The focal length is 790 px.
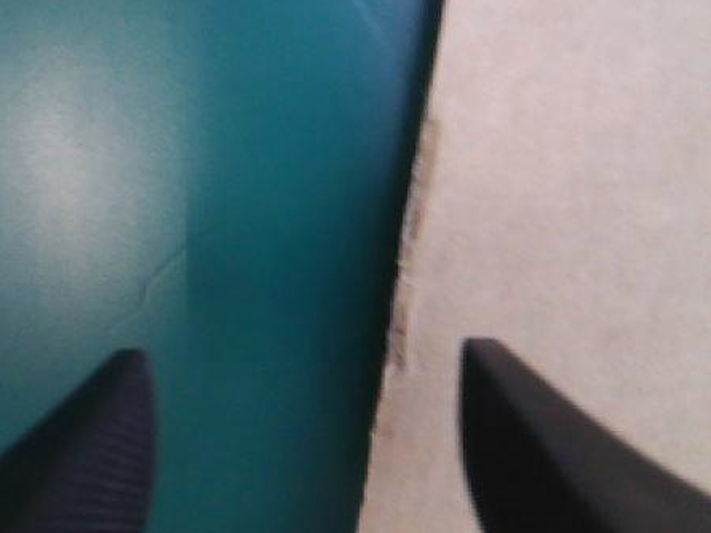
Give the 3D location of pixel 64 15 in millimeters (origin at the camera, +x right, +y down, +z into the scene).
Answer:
(-56, -49, 147)

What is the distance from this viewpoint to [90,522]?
3.54 inches

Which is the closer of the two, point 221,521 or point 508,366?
point 508,366

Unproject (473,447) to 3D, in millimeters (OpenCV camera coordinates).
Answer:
(16, 25, 114)

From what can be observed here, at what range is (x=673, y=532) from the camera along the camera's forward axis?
0.243 feet

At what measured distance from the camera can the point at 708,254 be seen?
0.529 ft

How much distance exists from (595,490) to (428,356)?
3.37 inches

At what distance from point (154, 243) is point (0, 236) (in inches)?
1.27

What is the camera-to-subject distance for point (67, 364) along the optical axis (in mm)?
168

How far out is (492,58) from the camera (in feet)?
0.491

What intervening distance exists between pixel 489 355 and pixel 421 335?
5.3cm

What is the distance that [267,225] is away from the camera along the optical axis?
0.522 feet

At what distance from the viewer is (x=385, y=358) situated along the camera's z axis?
0.168 m

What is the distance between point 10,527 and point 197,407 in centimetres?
9.9

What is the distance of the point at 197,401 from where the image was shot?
170 mm

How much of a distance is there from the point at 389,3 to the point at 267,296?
0.208ft

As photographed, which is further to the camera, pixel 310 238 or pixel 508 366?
pixel 310 238

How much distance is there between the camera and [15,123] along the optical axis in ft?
0.502

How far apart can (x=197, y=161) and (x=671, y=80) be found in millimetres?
92

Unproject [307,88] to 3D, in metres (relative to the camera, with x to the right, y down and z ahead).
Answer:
(-0.009, -0.035, 0.151)

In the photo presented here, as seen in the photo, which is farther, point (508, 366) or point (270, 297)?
point (270, 297)
